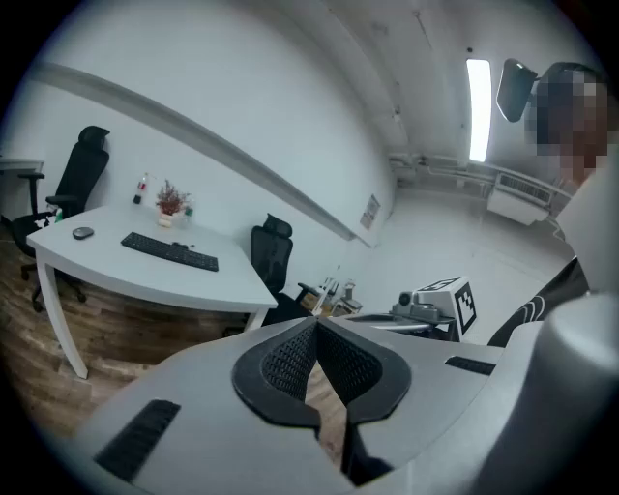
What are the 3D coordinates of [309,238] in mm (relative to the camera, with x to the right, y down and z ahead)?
(-41, -111, 1974)

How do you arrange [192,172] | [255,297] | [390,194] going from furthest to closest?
1. [390,194]
2. [192,172]
3. [255,297]

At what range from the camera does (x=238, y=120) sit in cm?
88.5

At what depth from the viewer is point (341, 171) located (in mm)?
1729

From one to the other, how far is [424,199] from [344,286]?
2342 millimetres

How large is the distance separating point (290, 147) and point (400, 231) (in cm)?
246.9

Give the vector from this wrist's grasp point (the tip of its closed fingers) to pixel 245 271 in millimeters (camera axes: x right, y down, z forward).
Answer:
(-394, 88, 674)

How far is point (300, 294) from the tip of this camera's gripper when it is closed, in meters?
1.38

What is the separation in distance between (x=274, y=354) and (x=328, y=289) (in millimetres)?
2360

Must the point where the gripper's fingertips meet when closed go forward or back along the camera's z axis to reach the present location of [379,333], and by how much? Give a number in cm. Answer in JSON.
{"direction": "back", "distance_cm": 2.8}

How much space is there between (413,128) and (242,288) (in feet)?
8.52

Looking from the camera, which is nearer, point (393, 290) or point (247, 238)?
point (247, 238)

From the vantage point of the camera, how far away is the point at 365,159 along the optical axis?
191.0cm

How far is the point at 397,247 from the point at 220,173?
2.92 meters

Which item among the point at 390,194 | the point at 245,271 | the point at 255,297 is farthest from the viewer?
the point at 390,194

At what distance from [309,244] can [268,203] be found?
0.81m

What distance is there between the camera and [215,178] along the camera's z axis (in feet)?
3.48

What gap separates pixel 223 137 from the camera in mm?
879

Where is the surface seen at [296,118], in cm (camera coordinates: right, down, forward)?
(-16.2, -125.3, 115.7)

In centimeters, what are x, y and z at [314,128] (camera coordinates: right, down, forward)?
(1.8, -125.8, 130.4)

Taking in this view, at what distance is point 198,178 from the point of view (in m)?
0.97

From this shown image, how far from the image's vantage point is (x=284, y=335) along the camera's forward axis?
0.08m

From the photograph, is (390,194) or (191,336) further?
(390,194)

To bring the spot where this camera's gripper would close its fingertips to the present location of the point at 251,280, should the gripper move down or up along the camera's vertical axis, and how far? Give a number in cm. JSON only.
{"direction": "down", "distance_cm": 12.7}

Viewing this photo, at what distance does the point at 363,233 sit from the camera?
8.160 feet

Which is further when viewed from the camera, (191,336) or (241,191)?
(241,191)

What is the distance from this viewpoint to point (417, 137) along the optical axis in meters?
1.54
